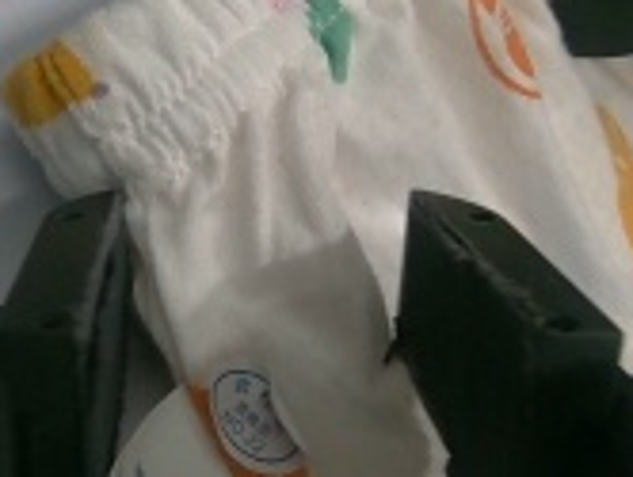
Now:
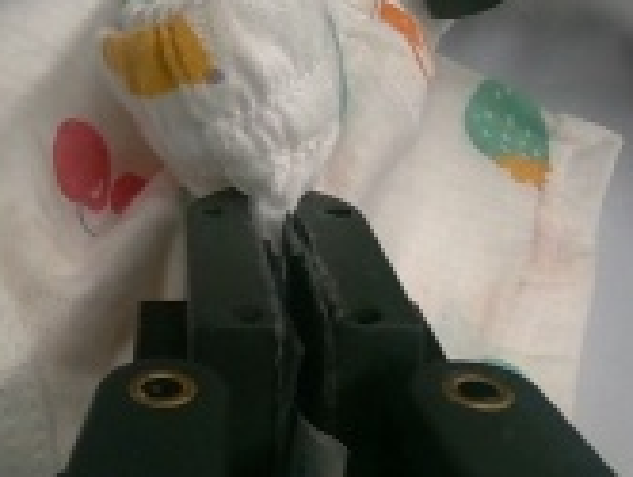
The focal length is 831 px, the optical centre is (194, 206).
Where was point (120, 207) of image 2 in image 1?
moved
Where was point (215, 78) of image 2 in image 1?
moved
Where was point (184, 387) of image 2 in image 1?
on the gripper
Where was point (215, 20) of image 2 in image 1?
moved
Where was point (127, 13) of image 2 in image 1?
moved
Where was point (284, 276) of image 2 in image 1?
on the gripper
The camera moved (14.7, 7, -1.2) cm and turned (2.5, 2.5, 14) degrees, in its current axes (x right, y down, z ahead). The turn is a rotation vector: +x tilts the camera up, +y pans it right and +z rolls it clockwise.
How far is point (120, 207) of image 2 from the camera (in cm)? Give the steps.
Same point in image 1: it moved, so can't triangulate
Estimated depth: about 10.2 cm
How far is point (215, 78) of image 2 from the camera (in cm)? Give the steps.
Same point in image 1: it moved, so can't triangulate
Estimated depth: about 9.7 cm
